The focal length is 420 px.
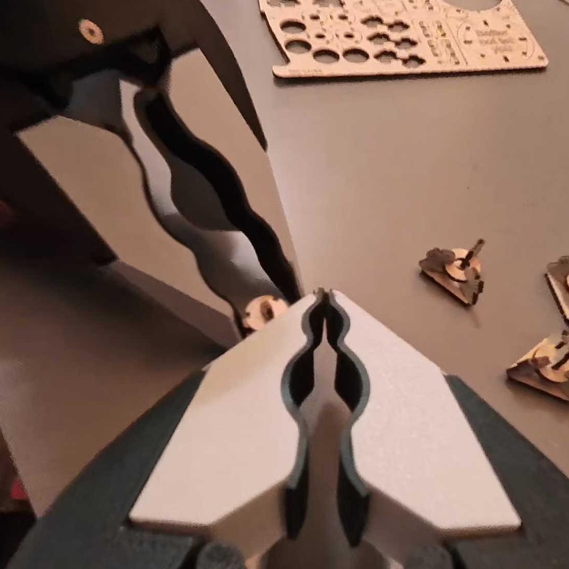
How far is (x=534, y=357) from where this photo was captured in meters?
0.157

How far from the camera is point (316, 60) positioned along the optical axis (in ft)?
0.937

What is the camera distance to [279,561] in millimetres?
137

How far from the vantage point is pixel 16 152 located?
0.127 m

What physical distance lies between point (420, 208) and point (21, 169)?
0.172m

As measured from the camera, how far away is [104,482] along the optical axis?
71 millimetres

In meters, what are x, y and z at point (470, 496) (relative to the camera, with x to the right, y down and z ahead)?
(0.031, 0.035, 0.062)

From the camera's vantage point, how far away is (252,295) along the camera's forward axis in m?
0.195

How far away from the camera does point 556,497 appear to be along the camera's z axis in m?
0.060

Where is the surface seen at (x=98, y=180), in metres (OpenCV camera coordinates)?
(-0.055, -0.030, 0.138)

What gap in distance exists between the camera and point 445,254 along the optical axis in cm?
18.5

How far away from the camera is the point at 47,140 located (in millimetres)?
132

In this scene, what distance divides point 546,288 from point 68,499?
0.689ft

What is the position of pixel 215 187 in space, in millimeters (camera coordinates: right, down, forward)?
(-26, -37, 176)
